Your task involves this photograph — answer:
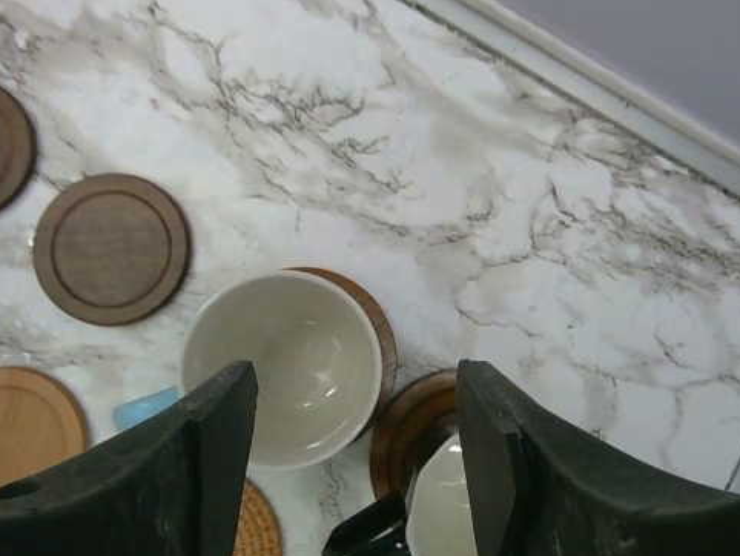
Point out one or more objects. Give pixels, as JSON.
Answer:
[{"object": "blue cup", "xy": [283, 369]}]

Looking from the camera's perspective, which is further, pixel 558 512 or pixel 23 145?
pixel 23 145

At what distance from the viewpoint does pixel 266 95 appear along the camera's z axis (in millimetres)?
377

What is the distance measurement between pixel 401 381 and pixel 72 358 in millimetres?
192

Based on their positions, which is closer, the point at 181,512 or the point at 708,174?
the point at 181,512

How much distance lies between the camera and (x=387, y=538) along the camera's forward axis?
24.5 cm

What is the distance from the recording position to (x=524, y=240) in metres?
0.374

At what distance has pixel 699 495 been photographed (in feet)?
0.213

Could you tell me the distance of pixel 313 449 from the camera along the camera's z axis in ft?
0.831

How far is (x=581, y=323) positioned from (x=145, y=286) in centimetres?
26.2

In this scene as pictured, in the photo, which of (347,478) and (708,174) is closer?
(347,478)

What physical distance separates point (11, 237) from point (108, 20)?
0.476 feet

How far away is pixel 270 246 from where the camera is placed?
1.199ft

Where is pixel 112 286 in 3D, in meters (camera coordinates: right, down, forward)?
(-0.149, 0.005, 0.352)

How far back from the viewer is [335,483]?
350 millimetres

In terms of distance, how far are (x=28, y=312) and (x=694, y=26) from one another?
41.3cm

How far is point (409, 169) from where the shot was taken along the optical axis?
1.233 feet

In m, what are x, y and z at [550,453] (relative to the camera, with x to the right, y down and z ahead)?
(0.026, 0.025, 0.084)
